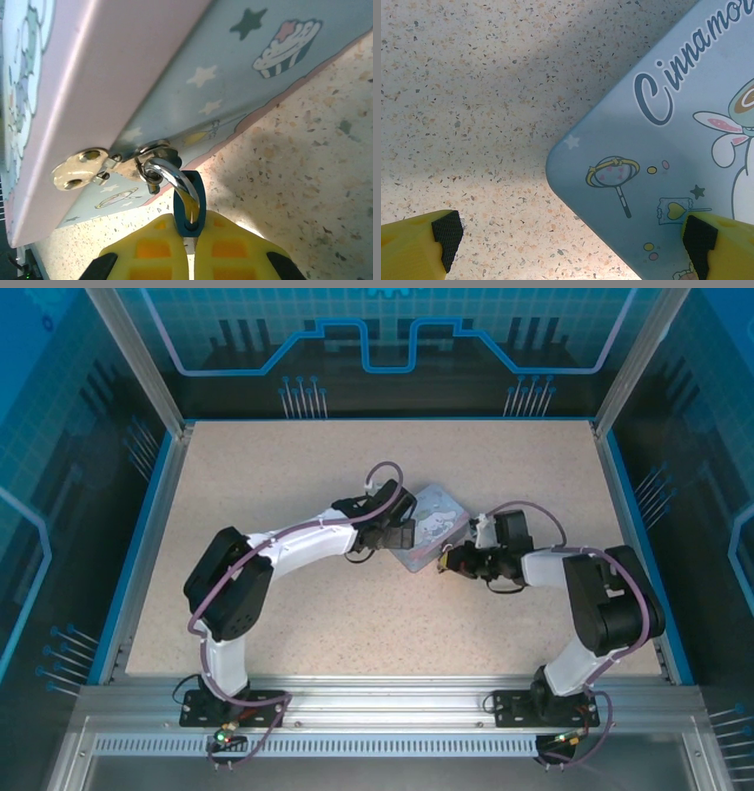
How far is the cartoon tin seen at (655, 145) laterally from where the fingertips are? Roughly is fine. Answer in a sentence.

It comes to 35 mm to the right.

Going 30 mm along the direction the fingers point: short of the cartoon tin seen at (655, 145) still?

No.

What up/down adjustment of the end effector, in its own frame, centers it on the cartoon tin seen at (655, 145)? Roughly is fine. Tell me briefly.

Target offset 28 mm up.

